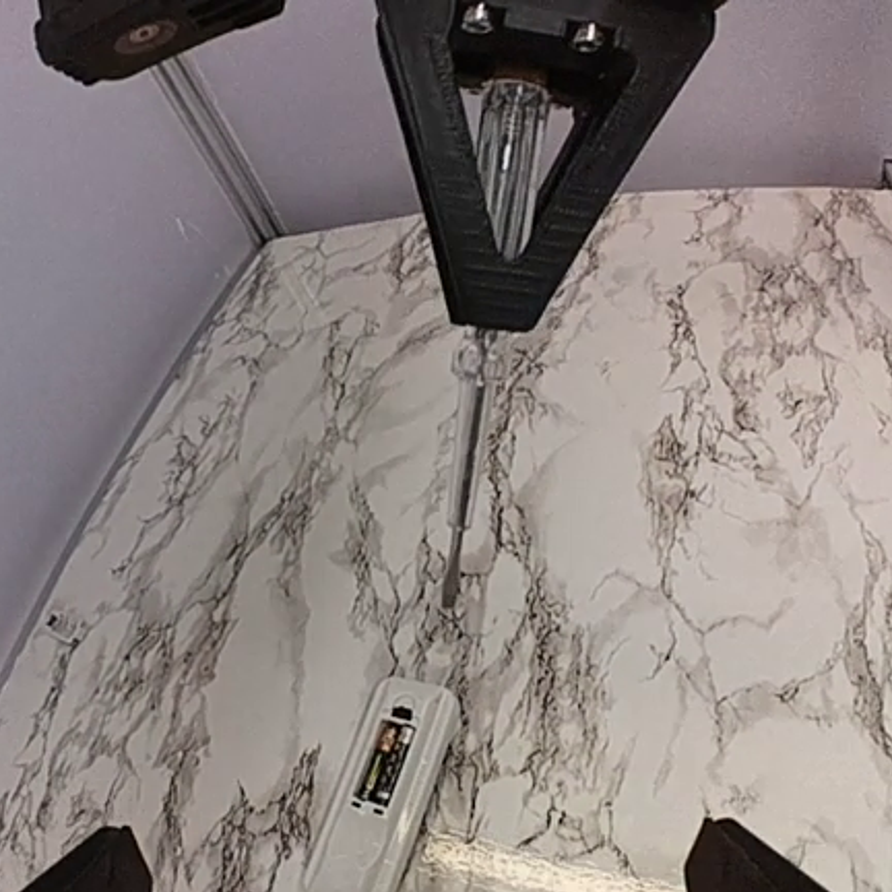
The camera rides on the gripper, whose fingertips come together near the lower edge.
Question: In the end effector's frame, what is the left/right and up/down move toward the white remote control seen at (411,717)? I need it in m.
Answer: 0.001 metres to the left / 0.162 metres down

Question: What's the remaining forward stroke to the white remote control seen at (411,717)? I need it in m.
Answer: 0.223 metres

